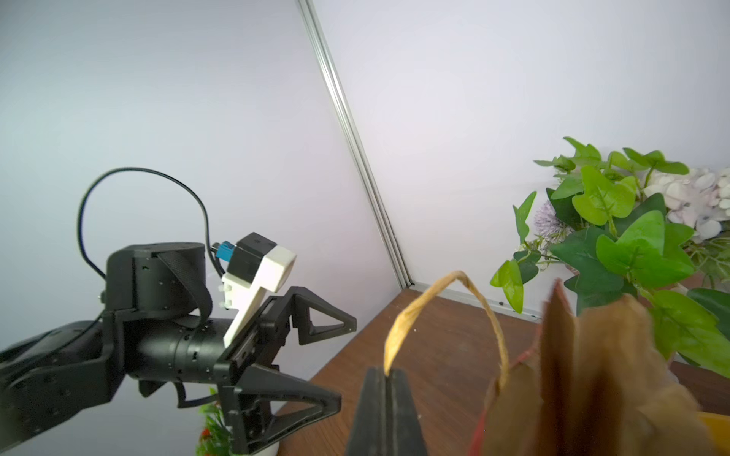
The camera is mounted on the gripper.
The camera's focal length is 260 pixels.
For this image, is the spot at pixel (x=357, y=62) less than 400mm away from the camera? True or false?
false
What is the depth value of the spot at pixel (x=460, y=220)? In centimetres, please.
62.7cm
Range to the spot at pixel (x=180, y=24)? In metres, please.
0.526m
